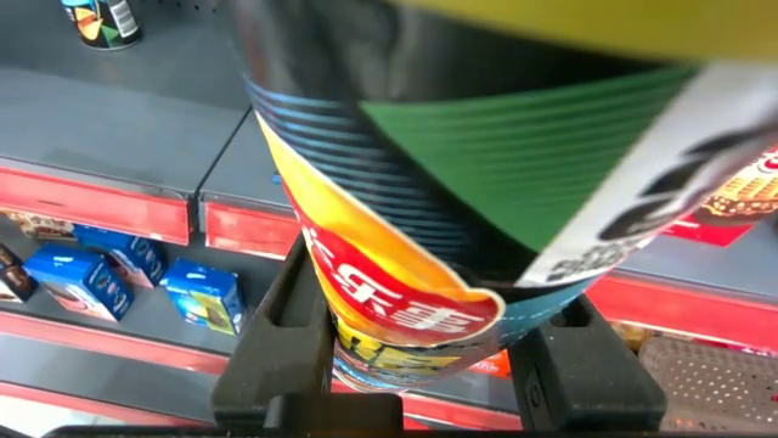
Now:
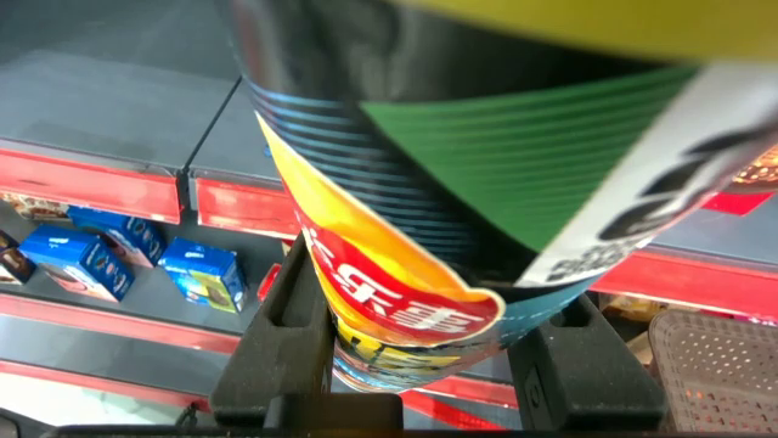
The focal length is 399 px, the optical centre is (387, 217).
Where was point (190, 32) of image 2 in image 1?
[204, 64]
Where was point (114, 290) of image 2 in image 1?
[114, 309]
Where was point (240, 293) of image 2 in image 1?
[239, 315]
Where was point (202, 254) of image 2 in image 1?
[203, 275]
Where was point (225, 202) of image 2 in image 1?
[231, 225]
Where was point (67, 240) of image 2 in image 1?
[71, 259]
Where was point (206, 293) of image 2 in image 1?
[205, 314]
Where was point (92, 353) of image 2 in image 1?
[87, 374]
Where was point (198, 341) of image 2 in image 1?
[194, 362]
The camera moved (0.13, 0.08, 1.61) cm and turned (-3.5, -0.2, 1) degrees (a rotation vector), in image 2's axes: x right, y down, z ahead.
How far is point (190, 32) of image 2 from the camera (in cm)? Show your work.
Match in image 1: (204, 64)
Lens distortion: small
Without the rotation = (204, 64) rotated by (3.5, 0.2, -1) degrees = (198, 39)
Disparity in x = 198 - 190 = 8 px, too small to triangulate
Depth by eye ≈ 43.8 cm
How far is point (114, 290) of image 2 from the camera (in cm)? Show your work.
Match in image 1: (114, 309)
Lens distortion: small
Without the rotation = (114, 309) rotated by (3.5, 0.2, -1) degrees = (121, 288)
Disparity in x = 121 - 114 = 7 px, too small to triangulate
Depth by eye ≈ 69.5 cm
